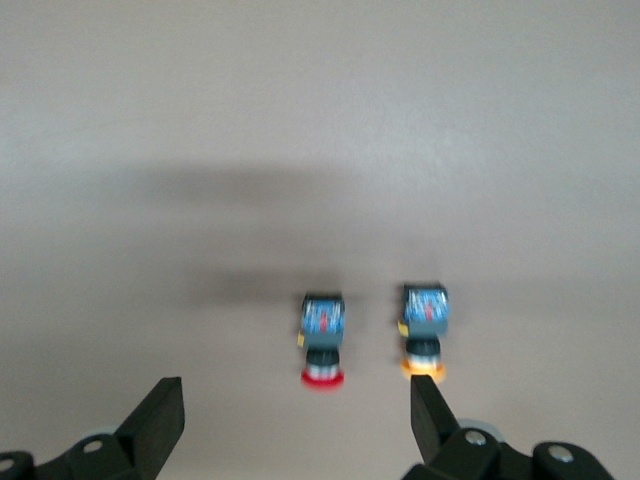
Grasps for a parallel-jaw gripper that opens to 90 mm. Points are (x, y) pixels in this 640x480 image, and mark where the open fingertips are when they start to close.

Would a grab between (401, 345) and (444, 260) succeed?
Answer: No

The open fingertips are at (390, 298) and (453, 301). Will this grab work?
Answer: Yes

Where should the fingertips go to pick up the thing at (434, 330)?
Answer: [[388, 305], [454, 307]]

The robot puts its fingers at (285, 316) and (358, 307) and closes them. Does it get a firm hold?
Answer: Yes

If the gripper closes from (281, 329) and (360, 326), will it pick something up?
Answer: Yes

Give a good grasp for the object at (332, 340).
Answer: [[287, 338], [354, 337]]

